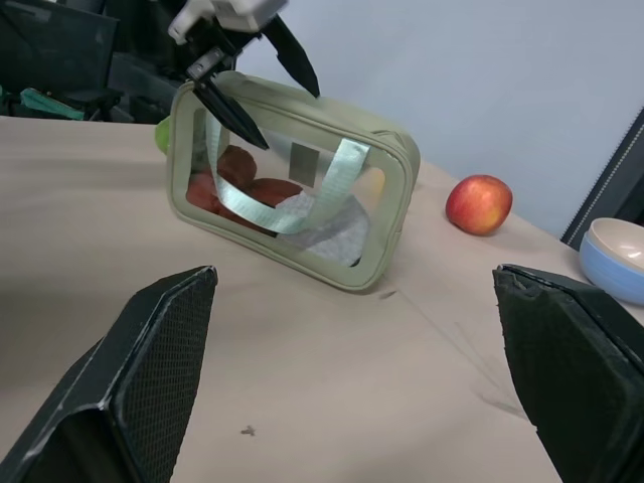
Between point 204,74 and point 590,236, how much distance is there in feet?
1.657

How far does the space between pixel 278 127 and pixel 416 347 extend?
232mm

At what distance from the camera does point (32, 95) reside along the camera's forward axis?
1149 millimetres

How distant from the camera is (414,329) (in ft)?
1.213

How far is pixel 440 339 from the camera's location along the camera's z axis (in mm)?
365

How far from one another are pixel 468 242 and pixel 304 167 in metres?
0.296

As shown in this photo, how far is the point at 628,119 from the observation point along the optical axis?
66.7 centimetres

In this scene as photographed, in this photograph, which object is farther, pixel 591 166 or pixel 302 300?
pixel 591 166

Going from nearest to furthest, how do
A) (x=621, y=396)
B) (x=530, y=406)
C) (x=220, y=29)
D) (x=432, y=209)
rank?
(x=621, y=396) → (x=530, y=406) → (x=220, y=29) → (x=432, y=209)

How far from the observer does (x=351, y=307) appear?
376 millimetres

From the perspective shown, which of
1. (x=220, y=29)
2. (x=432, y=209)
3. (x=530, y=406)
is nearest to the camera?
(x=530, y=406)

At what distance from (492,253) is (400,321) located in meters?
0.243

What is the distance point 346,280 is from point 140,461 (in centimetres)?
31.8

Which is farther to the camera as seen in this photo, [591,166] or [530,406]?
[591,166]

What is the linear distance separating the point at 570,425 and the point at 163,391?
72 mm

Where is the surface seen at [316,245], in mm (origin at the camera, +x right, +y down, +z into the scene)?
(0, 3, 371)

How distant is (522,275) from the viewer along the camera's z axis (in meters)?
0.088

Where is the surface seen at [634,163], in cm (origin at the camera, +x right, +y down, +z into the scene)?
(54.1, -13.3, 66.6)

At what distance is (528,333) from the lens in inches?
3.26

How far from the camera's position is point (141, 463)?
6.2cm

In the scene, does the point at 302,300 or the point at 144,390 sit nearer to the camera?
the point at 144,390

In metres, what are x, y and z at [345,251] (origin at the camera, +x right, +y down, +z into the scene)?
(0.027, 0.009, 0.368)

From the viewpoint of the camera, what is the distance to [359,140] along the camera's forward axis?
327mm
